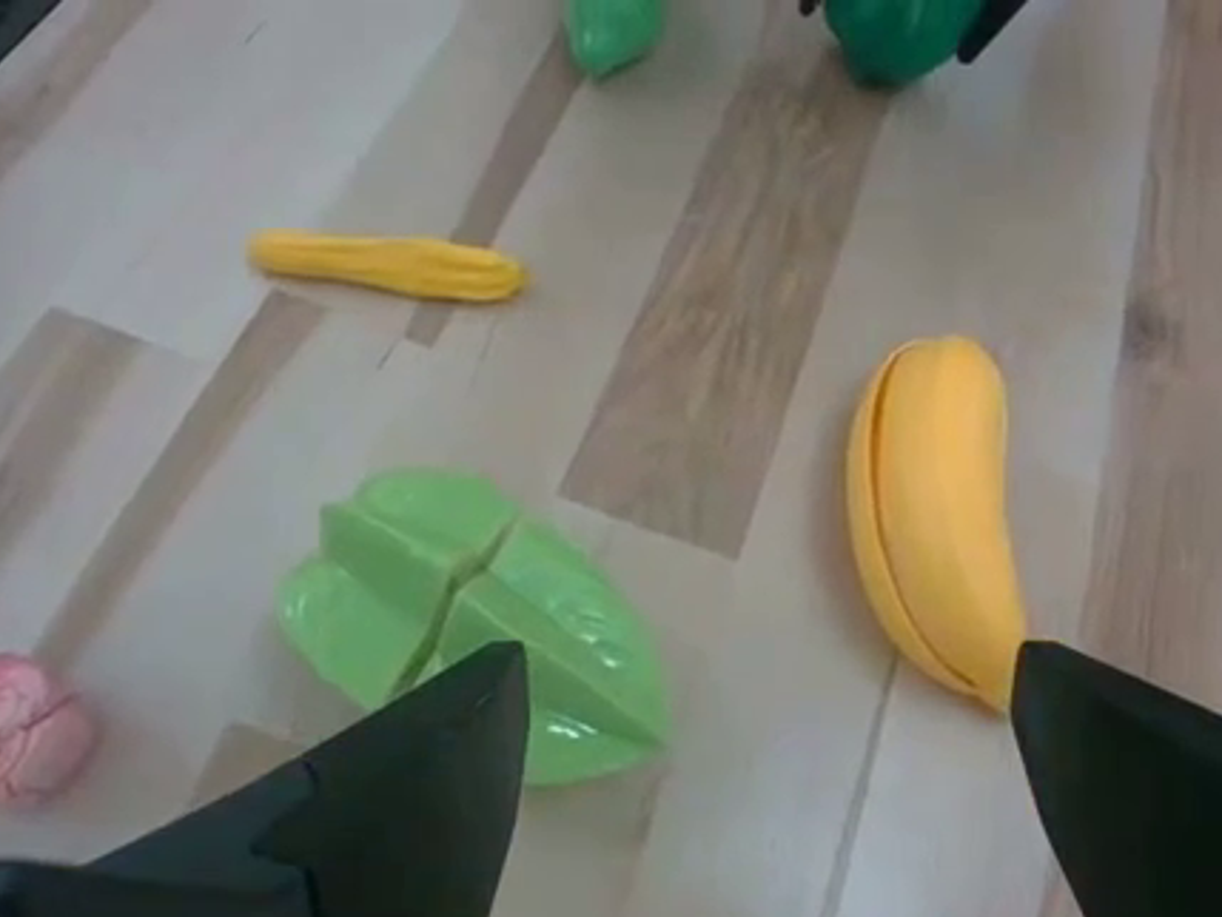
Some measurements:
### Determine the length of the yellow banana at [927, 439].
8.3cm

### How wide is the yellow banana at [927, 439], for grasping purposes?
3.4cm

